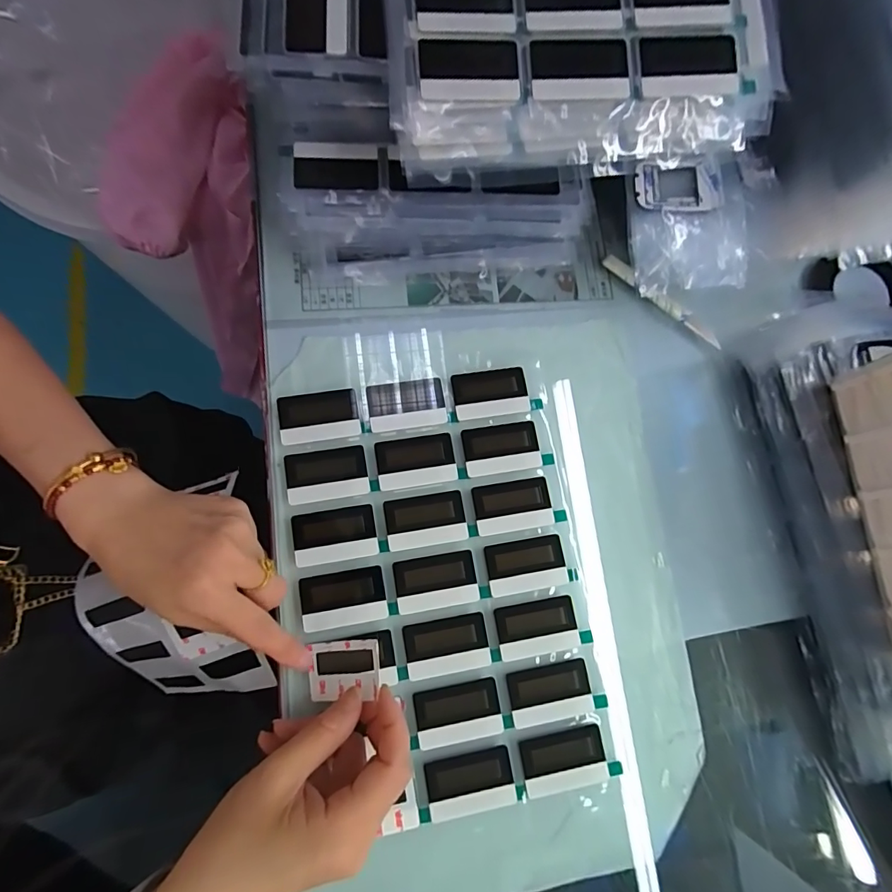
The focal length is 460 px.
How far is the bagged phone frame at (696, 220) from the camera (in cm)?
31.7
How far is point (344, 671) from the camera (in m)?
0.28
